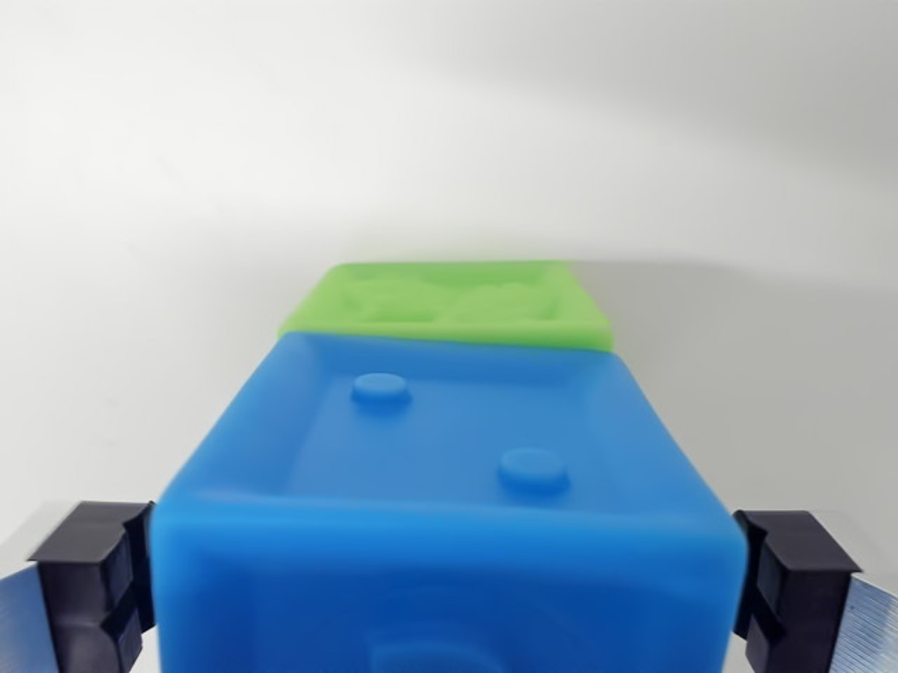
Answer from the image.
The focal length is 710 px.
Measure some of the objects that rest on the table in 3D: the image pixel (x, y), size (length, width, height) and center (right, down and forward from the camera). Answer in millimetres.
green plastic block: [507, 303]; [52, 5, 50]; [0, -8, 136] mm

